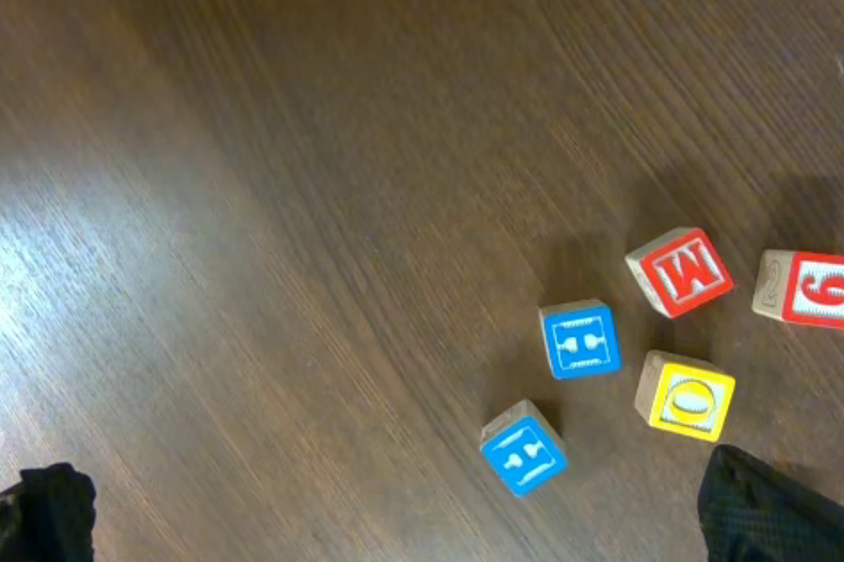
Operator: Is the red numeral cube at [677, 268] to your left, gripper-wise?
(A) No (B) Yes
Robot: (A) No
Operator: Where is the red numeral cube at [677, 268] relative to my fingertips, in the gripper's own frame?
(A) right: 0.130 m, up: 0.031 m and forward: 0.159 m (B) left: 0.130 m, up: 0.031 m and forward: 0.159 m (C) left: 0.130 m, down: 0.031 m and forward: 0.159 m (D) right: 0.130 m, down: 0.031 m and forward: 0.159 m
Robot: (D) right: 0.130 m, down: 0.031 m and forward: 0.159 m
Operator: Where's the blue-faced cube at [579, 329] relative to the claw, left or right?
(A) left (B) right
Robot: (B) right
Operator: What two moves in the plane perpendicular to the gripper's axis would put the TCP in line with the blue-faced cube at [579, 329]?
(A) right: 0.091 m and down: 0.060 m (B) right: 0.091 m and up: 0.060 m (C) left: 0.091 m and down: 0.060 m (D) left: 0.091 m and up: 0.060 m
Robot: (A) right: 0.091 m and down: 0.060 m
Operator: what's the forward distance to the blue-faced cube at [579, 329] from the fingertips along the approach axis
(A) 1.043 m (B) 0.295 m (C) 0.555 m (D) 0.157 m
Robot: (D) 0.157 m
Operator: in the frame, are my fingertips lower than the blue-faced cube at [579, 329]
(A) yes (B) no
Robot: (A) yes
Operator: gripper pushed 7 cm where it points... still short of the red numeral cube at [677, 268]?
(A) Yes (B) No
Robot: (A) Yes
